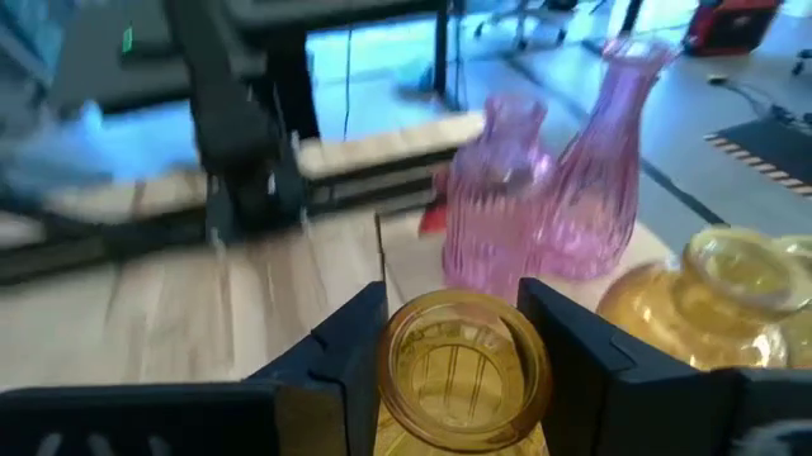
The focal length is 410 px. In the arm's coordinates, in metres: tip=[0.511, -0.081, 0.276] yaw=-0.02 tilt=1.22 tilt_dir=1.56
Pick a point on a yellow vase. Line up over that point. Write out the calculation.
Yellow vase: at (463, 366)
Going straight down, the gripper lands: below the image
Error right in the image ~ 0.000 m
Error up in the image ~ -0.022 m, ignoring height (the point only appears above the landing spot because of the viewpoint)
Image right, in the arm's axes = (cos(yaw), sin(yaw)) = (cos(-0.02), sin(-0.02)) = (1.000, -0.020)
Image up, in the arm's axes = (-sin(yaw), cos(yaw)) = (0.020, 1.000)
Move = error right * image right + error up * image up = 0.000 * (1.000, -0.020) + (-0.022) * (0.020, 1.000) = (0.000, -0.022) m
Target = tip + move = (0.511, -0.081) + (0.000, -0.022) = (0.511, -0.103) m
Distance to move = sqrt(0.000**2 + (-0.022)**2) = 0.022 m
Lined up already (within 0.02 m)? 0.022 >= 0.02, so no
